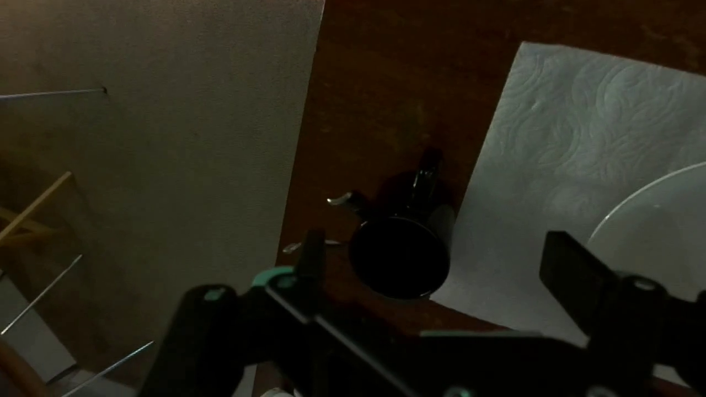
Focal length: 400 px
Operator: between the surface at 520,173 and the surface at 139,225 which is further from camera
Robot: The surface at 139,225
Operator: So how far away from us is the surface at 502,196 in this picture?
Robot: About 37.7 cm
Operator: I need to know which of the surface at 30,276 and the surface at 487,213 is farther from the camera.
Robot: The surface at 30,276
Operator: At what distance from the camera does the surface at 13,370 appear?
Robot: About 150.9 cm
